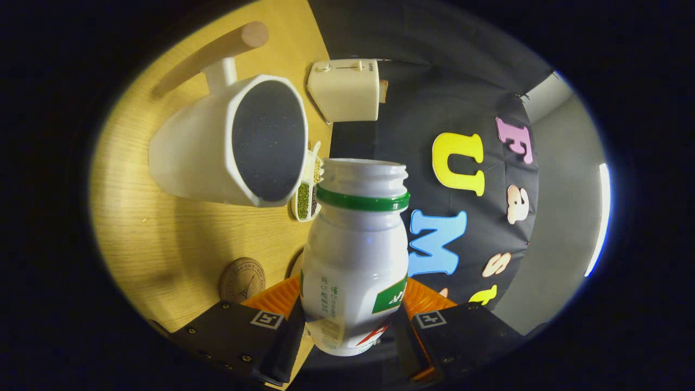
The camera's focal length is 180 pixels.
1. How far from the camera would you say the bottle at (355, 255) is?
2.8 in or so.
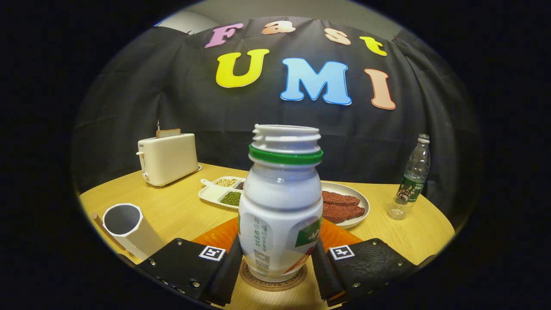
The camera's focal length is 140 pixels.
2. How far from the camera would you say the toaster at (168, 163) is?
13.8 in or so.
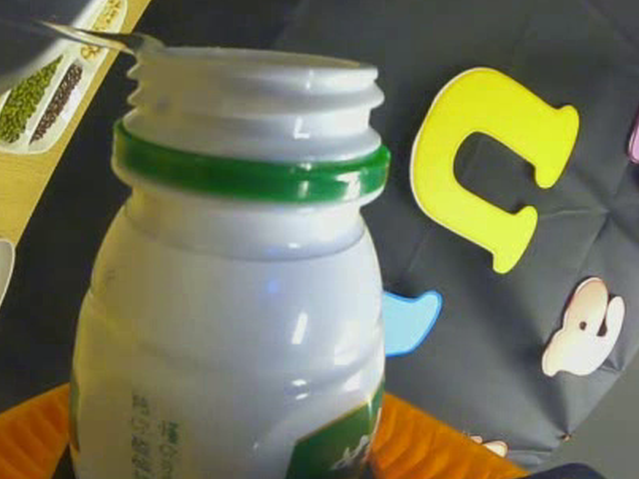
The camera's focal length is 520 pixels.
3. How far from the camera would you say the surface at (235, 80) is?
2.6 in or so.
